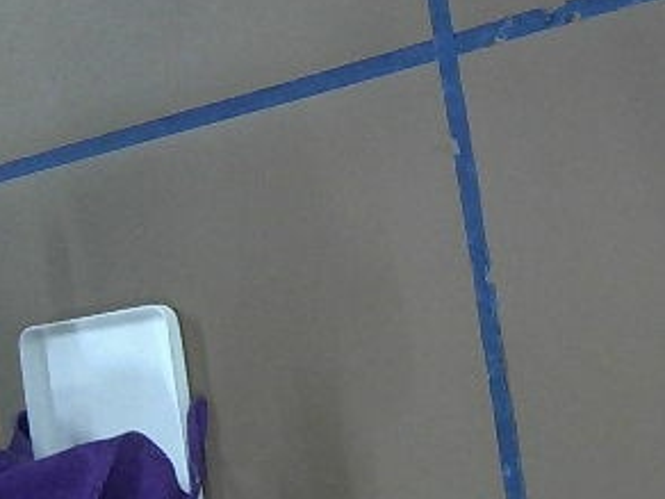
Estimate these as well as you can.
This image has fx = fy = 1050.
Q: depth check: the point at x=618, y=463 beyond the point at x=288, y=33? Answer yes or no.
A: no
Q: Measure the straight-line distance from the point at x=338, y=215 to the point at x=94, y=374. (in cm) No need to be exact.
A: 18
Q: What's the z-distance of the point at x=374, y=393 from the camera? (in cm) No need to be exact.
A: 49
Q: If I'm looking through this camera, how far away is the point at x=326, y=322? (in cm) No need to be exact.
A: 51
